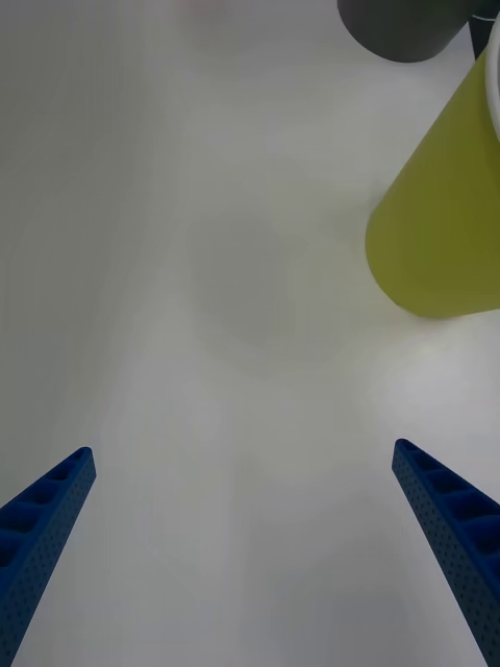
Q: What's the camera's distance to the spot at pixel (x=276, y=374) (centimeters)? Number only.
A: 41.5
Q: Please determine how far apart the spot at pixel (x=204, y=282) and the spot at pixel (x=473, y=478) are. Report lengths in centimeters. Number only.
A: 36.8
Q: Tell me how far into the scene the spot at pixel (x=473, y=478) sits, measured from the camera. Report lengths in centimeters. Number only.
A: 45.4
